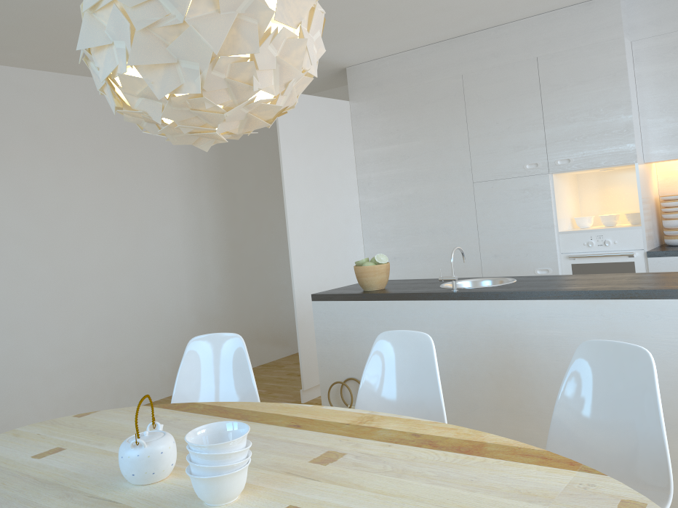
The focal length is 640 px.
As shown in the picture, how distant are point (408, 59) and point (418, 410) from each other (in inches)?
139

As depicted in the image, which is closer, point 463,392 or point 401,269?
point 463,392

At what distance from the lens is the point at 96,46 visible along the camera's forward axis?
59.4 inches

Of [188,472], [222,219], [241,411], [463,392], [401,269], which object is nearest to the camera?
[188,472]

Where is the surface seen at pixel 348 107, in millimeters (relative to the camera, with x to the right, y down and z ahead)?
(80, -1292, 5590)

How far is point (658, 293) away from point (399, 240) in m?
2.95

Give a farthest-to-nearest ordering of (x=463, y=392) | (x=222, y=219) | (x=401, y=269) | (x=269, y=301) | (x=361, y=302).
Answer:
(x=269, y=301) > (x=222, y=219) > (x=401, y=269) > (x=361, y=302) > (x=463, y=392)

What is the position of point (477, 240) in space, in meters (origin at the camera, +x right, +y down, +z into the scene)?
(1.08, -0.10, 5.01)

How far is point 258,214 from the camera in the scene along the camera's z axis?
658cm

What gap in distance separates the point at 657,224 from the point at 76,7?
4.11 meters

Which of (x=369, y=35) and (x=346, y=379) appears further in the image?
(x=369, y=35)

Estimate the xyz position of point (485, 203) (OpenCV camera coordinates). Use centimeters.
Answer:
(113, -39, 494)

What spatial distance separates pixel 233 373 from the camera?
9.57ft

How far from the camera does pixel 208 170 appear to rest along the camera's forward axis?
19.9ft

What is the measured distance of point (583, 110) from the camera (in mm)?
4425

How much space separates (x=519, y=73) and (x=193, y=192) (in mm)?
3050

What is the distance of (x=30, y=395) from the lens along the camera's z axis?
4.69m

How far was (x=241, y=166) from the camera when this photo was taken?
6418 mm

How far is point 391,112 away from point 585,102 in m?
1.61

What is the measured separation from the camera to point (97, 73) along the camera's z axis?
62.8 inches

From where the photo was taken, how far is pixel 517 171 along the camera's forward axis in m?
4.76

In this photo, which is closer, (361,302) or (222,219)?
(361,302)

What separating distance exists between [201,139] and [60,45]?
3163 millimetres
